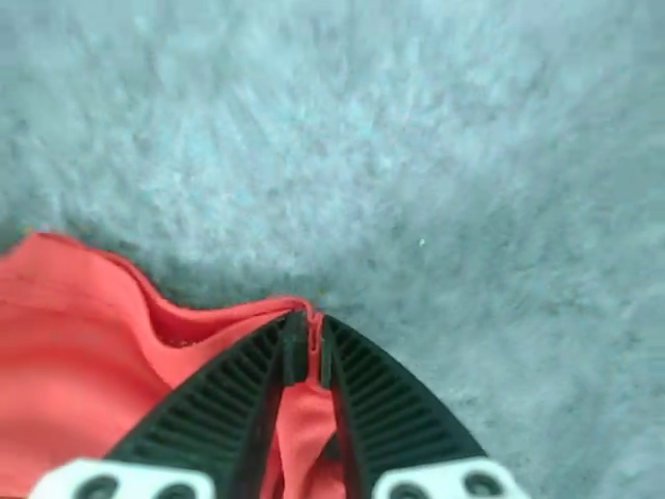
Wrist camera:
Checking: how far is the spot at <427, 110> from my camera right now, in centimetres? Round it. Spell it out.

eleven centimetres

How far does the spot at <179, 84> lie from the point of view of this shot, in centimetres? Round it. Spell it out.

eleven centimetres

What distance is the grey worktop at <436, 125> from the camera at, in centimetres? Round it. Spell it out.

eleven centimetres

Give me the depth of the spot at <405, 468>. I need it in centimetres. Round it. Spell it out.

eight centimetres

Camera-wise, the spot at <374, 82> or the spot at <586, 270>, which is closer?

the spot at <374, 82>

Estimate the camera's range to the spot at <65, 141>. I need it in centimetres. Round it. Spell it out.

eleven centimetres

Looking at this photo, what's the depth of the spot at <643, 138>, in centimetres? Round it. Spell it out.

eleven centimetres

